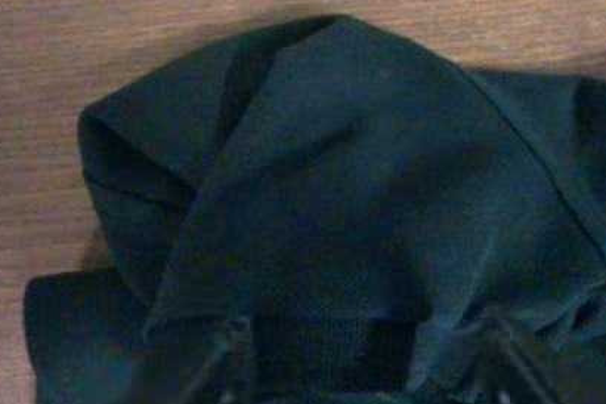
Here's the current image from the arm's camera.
how far up or down should you move the gripper, in its own frame, to line up on the shirt located at (368, 160)? Reply in plain English.
Should be 1.3 cm up.
the depth at the shirt located at (368, 160)? Reply in plain English.
Estimated at 13.4 cm.
